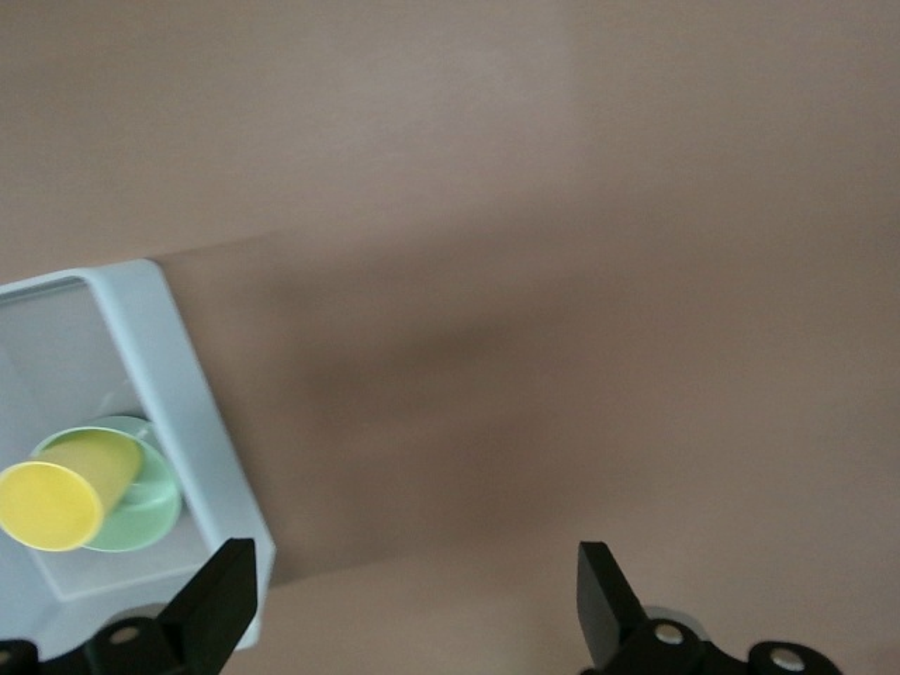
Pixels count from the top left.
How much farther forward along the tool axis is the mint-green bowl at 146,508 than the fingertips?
About 295 mm.
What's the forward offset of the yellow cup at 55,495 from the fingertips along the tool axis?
About 225 mm.
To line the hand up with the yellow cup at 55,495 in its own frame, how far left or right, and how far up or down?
282 mm left, 69 mm down.
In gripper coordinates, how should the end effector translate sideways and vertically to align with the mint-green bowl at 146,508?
257 mm left, 107 mm down.
